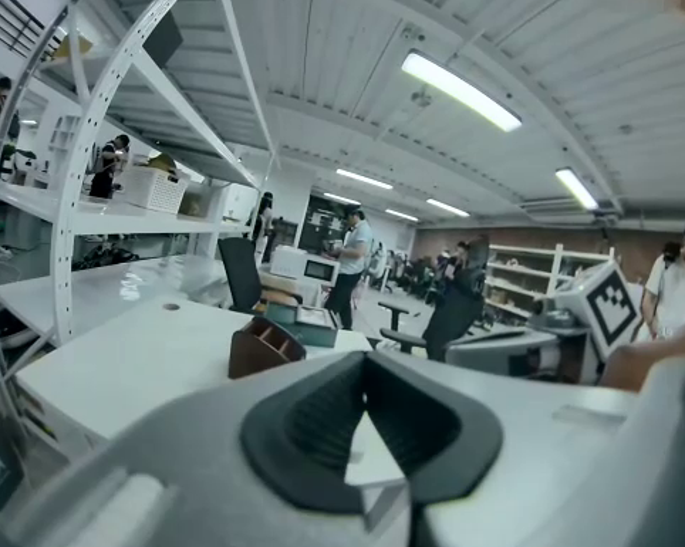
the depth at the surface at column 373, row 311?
In this image, the depth of the surface at column 373, row 311 is roughly 371 cm.
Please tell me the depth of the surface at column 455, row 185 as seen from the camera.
The depth of the surface at column 455, row 185 is 398 cm.
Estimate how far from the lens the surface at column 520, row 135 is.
From the lens, the surface at column 520, row 135 is about 178 cm away.
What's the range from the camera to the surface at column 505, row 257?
The distance between the lens and the surface at column 505, row 257 is 413 cm.
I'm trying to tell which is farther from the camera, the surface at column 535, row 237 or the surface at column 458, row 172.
Comparing the surface at column 458, row 172 and the surface at column 535, row 237, the more distant object is the surface at column 535, row 237.
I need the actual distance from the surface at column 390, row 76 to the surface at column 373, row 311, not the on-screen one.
The Euclidean distance from the surface at column 390, row 76 to the surface at column 373, row 311 measures 340 cm.
